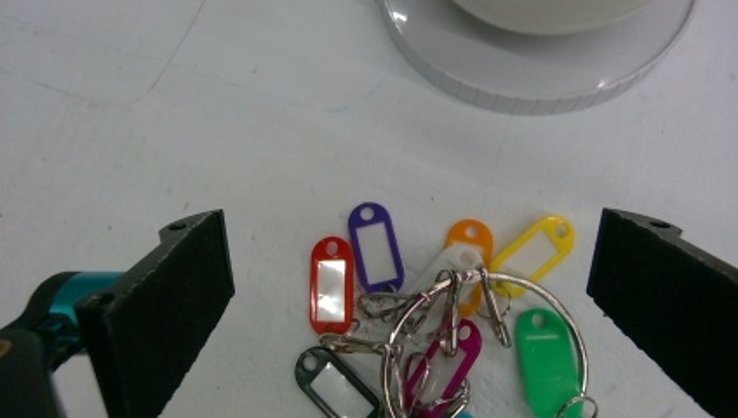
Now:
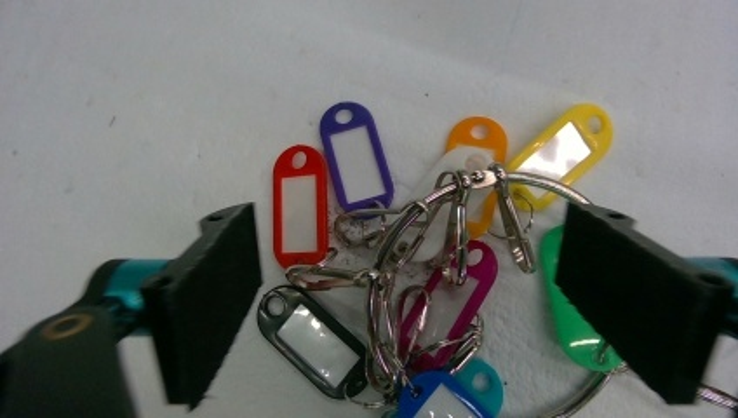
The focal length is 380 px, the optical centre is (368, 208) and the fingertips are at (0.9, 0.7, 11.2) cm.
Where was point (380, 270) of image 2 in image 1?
[392, 344]
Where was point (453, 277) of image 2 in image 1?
[447, 349]
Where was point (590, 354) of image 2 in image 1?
[552, 414]
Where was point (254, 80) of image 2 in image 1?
[298, 180]
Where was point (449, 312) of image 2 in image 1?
[444, 375]
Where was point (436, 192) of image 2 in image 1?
[435, 285]
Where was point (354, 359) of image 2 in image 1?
[369, 409]
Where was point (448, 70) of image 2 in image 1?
[449, 180]
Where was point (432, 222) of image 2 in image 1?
[433, 305]
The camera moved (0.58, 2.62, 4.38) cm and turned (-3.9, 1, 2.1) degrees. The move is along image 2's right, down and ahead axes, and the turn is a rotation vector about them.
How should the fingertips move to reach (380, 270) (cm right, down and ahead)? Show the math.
In image 1: (392, 344)
Lens distortion: small
Without the rotation = (392, 344) rotated by (3.9, -1, -2.1) degrees = (389, 315)
Parallax in y = 315 - 270 = 45 px
Pixels from centre = 315 - 208 = 107 px
Depth = (focal length * move down - pixels from centre * move ahead) / parallax = (380 * 2.62 - 107 * 4.38) / 45 = (995.6 - 468.66) / 45 = 526.94 / 45 = 11.7 cm
Right of the camera = (x - centre x) * depth / focal length = (380 - 368) * 11.7 / 380 = 0.4 cm
Down from the camera = (y - centre y) * depth / focal length = (270 - 208) * 11.7 / 380 = 1.9 cm
Offset = (right, down, depth) - fingertips = (0.4, 1.9, 11.7) - (0.9, 0.7, 11.2) = (-0.5, 1.2, 0.5) cm
Would closing now pinch that exact spot? maybe
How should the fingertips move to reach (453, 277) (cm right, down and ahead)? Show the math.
In image 1: (447, 349)
Lens distortion: small
Without the rotation = (447, 349) rotated by (3.9, -1, -2.1) degrees = (443, 317)
Parallax in y = 317 - 277 = 40 px
Pixels from centre = 317 - 208 = 109 px
Depth = (focal length * move down - pixels from centre * move ahead) / parallax = (380 * 2.62 - 109 * 4.38) / 40 = (995.6 - 477.42) / 40 = 518.18 / 40 = 13.0 cm
Right of the camera = (x - centre x) * depth / focal length = (453 - 368) * 13.0 / 380 = 2.9 cm
Down from the camera = (y - centre y) * depth / focal length = (277 - 208) * 13.0 / 380 = 2.4 cm
Offset = (right, down, depth) - fingertips = (2.9, 2.4, 13.0) - (0.9, 0.7, 11.2) = (2.0, 1.7, 1.8) cm
Would closing now pinch that exact spot? no
